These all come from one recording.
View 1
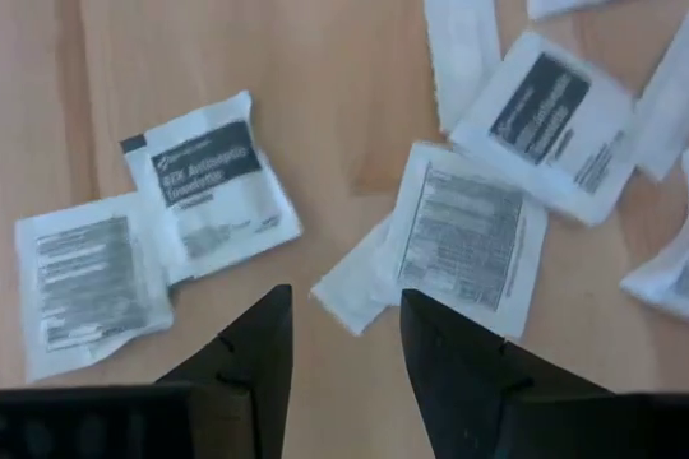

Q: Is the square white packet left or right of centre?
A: Left.
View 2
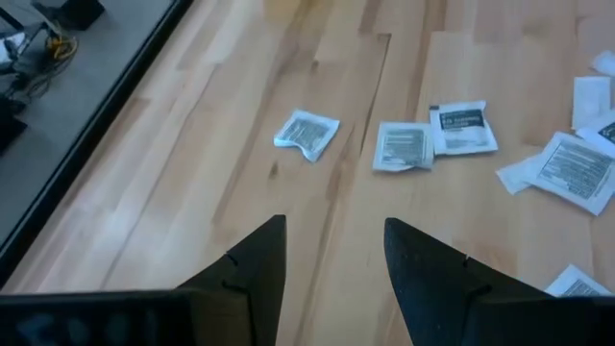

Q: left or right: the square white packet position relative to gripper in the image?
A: Right.
